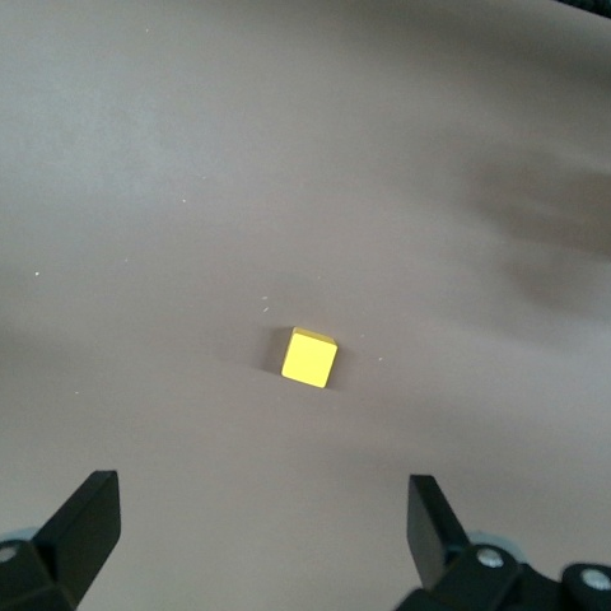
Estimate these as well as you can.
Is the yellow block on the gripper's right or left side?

Right.

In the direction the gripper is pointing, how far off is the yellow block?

367 mm.

